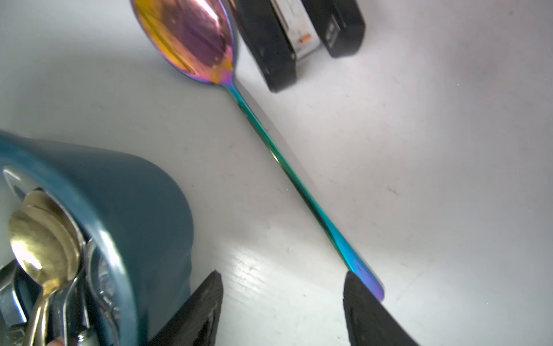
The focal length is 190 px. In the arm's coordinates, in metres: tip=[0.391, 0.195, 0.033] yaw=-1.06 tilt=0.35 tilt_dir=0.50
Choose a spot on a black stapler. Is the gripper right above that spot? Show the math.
Black stapler: pixel (262, 44)
Spot straight below the gripper: (276, 254)
Offset right in the image ~ -0.007 m
Offset up in the image ~ 0.102 m
Image right, in the arm's axes = (cos(yaw), sin(yaw)) = (cos(-1.06), sin(-1.06)) = (0.489, -0.872)
Image up, in the arm's axes = (-sin(yaw), cos(yaw)) = (0.872, 0.489)
Move = offset right * image right + offset up * image up = -0.007 * (0.489, -0.872) + 0.102 * (0.872, 0.489) = (0.086, 0.056) m
Target = tip + move = (0.391, 0.195) + (0.086, 0.056) = (0.477, 0.251) m
Distance to move = sqrt(0.086**2 + 0.056**2) = 0.103 m
Lined up (within 0.02 m)? 0.103 >= 0.02, so no
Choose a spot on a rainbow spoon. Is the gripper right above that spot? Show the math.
Rainbow spoon: pixel (296, 179)
Spot straight below the gripper: (276, 254)
Offset right in the image ~ 0.011 m
Offset up in the image ~ 0.044 m
Image right, in the arm's axes = (cos(yaw), sin(yaw)) = (cos(-1.06), sin(-1.06)) = (0.489, -0.872)
Image up, in the arm's axes = (-sin(yaw), cos(yaw)) = (0.872, 0.489)
Move = offset right * image right + offset up * image up = 0.011 * (0.489, -0.872) + 0.044 * (0.872, 0.489) = (0.044, 0.012) m
Target = tip + move = (0.391, 0.195) + (0.044, 0.012) = (0.435, 0.207) m
Distance to move = sqrt(0.044**2 + 0.012**2) = 0.046 m
Lined up (within 0.02 m)? 0.046 >= 0.02, so no
